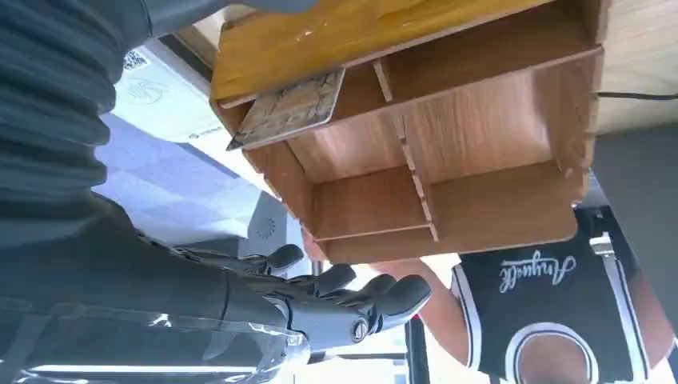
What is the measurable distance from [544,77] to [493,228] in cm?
10.7

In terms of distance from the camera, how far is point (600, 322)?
73.6 cm

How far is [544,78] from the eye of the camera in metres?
0.214

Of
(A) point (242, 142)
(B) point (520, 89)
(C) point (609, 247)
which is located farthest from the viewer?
(C) point (609, 247)

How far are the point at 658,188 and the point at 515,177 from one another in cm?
17.7

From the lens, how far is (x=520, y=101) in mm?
227

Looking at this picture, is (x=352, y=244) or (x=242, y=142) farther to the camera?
(x=352, y=244)

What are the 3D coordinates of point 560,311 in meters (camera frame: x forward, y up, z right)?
(0.762, -0.260, 0.492)

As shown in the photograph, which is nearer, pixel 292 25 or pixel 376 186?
pixel 292 25

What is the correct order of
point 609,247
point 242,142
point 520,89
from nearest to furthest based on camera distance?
point 242,142 < point 520,89 < point 609,247

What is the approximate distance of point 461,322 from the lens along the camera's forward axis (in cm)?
82.2

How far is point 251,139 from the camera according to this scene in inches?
6.26

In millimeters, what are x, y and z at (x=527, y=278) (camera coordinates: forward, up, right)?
(800, -196, 437)

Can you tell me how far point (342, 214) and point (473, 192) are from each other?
10.5 cm

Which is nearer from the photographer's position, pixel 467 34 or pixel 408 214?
pixel 467 34

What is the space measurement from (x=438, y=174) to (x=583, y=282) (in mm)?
717

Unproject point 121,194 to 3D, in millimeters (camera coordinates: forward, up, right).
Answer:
(2152, 0, -1364)

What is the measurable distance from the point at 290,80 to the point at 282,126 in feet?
0.131

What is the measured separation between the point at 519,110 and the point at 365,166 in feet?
0.382

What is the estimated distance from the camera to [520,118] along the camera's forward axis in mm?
236

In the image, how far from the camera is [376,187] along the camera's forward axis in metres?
0.278

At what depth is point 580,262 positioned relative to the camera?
2.596ft

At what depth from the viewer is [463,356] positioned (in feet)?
2.694
